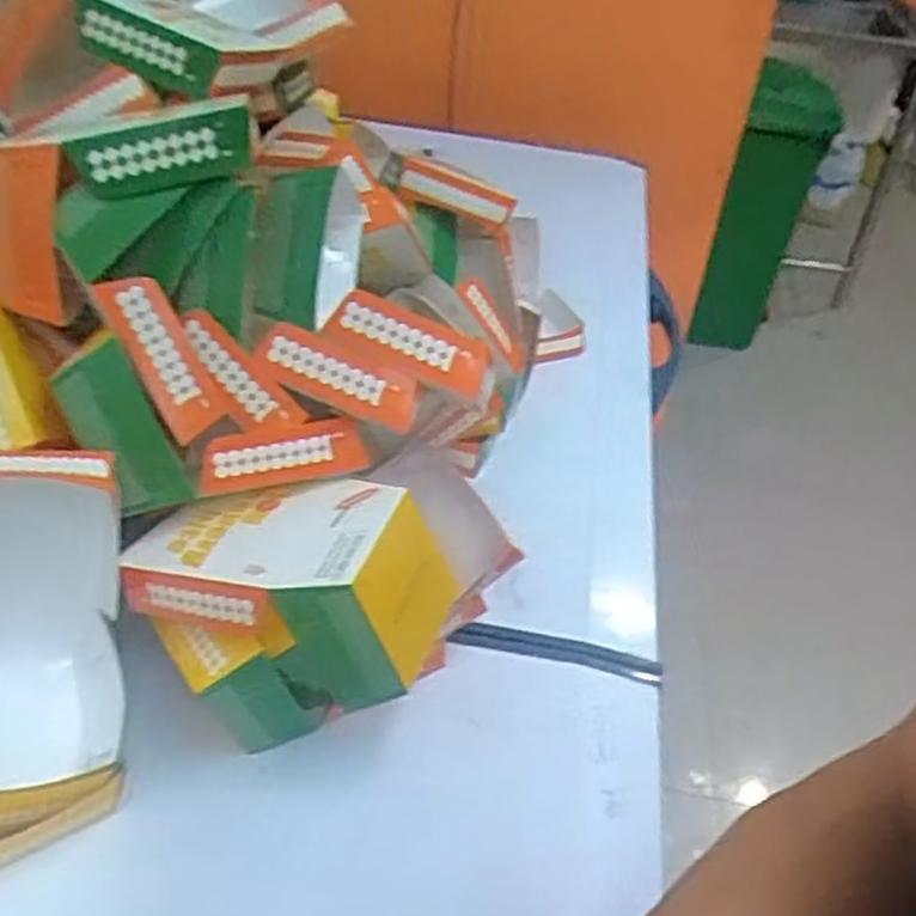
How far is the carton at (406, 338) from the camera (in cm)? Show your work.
Edge pixels: (336, 310), (485, 381)
Physical span ≈ 10.2 cm
Apparent span = √((485 - 336)² + (381 - 310)²) = 165 px
Focal length ≈ 920 px
Depth = focal length · physical span / apparent span = 920 · 10.2 / 165 = 56.9 cm
